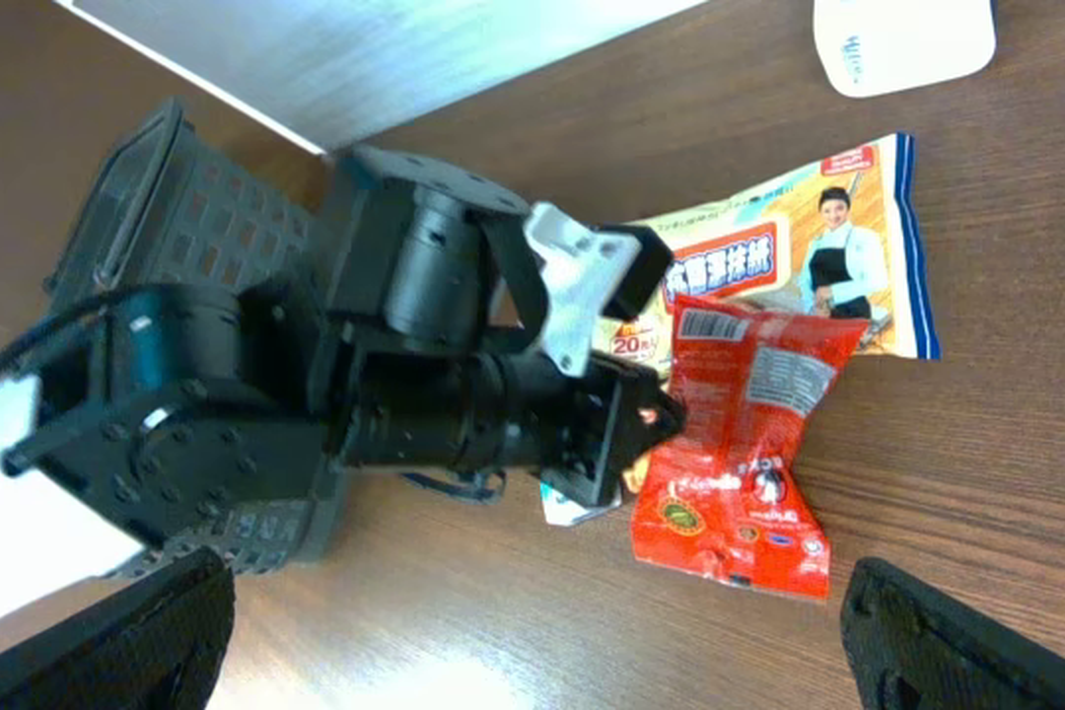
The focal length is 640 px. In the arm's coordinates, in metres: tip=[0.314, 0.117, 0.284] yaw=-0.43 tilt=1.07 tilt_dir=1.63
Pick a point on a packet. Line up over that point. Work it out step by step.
Packet: at (726, 529)
Going straight down, the gripper lands at: (952, 647)
Error right in the image ≈ -0.090 m
Error up in the image ≈ 0.061 m
Image right, in the arm's axes = (cos(yaw), sin(yaw)) = (cos(-0.43), sin(-0.43)) = (0.909, -0.417)
Image up, in the arm's axes = (-sin(yaw), cos(yaw)) = (0.417, 0.909)
Move = error right · image right + error up · image up = -0.090 · (0.909, -0.417) + 0.061 · (0.417, 0.909) = (-0.056, 0.093) m
Goal = tip + move = (0.314, 0.117) + (-0.056, 0.093) = (0.258, 0.210) m
Length of the move = √((-0.056)² + 0.093²) = 0.109 m
Lined up already (within 0.02 m)? 0.109 ≥ 0.02, so no
